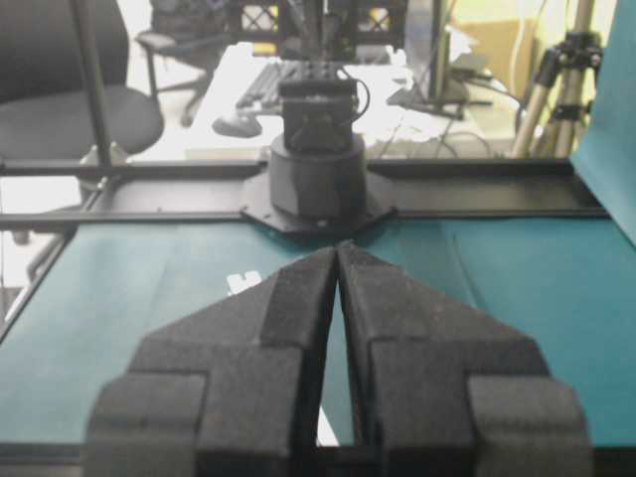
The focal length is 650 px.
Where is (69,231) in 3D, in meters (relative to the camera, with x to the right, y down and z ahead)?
(-0.276, -0.019, 0.727)

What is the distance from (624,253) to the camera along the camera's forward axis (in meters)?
0.677

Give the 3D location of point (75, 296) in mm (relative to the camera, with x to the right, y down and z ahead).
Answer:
(-225, 46, 608)

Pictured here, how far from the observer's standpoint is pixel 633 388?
0.488 m

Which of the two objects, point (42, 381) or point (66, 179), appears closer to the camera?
point (42, 381)

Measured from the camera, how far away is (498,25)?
211.6 centimetres

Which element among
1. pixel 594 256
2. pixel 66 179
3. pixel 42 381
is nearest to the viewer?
pixel 42 381

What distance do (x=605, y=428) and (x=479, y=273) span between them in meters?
0.203

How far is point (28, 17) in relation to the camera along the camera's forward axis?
156.5 centimetres

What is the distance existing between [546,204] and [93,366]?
21.23 inches

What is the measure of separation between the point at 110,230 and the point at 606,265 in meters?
0.528

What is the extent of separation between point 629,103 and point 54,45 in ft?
4.696

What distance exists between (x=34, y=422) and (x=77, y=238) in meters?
0.266

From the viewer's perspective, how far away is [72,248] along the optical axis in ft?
2.229

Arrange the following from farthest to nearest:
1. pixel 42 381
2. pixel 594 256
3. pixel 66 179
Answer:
pixel 66 179, pixel 594 256, pixel 42 381

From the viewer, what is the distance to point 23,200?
0.806 metres

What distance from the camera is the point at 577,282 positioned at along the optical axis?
0.619m

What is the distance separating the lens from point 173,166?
0.848 metres

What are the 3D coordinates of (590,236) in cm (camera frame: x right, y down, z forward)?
(30.4, -1.3, 70.8)

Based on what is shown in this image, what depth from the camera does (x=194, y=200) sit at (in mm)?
796

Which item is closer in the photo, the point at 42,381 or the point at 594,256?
the point at 42,381

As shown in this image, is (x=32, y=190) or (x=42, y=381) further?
(x=32, y=190)

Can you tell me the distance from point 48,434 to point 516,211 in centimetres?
53.4
